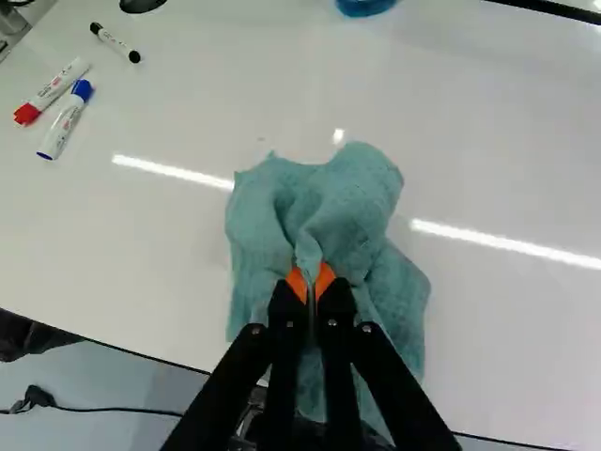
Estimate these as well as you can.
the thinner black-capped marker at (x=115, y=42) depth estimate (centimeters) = 32
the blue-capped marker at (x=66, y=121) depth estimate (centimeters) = 28
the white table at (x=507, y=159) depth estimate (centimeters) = 26
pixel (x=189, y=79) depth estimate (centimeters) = 31
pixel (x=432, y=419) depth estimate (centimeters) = 8
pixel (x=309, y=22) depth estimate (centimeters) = 34
